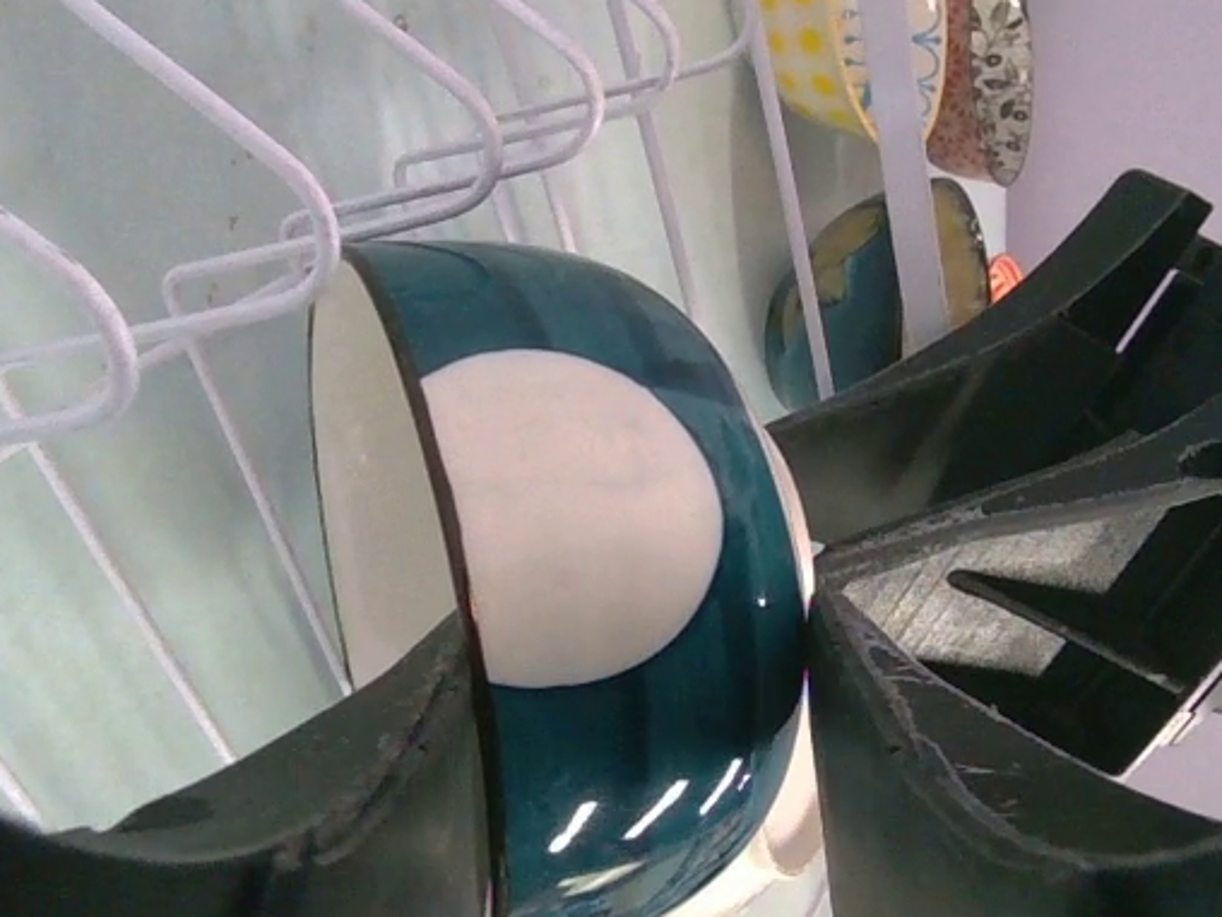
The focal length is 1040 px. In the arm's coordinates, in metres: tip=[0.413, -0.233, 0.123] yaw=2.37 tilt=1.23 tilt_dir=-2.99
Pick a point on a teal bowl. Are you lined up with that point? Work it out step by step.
Teal bowl: pixel (595, 605)
Where the gripper would land if lowered straight down: (193, 570)
Offset right in the picture: about -0.028 m, ignoring height (the point only appears right of the landing spot because of the viewpoint)
Offset up in the picture: about 0.004 m
Picture right, in the arm's axes = (cos(yaw), sin(yaw)) = (cos(2.37), sin(2.37)) = (-0.717, 0.697)
Picture up, in the arm's axes = (-sin(yaw), cos(yaw)) = (-0.697, -0.717)
Move = offset right * picture right + offset up * picture up = -0.028 * (-0.717, 0.697) + 0.004 * (-0.697, -0.717) = (0.017, -0.022) m
Goal = tip + move = (0.413, -0.233) + (0.017, -0.022) = (0.430, -0.255) m
Length of the move = sqrt(0.017^2 + (-0.022)^2) = 0.028 m
Lined up (within 0.02 m)? 0.028 >= 0.02, so no
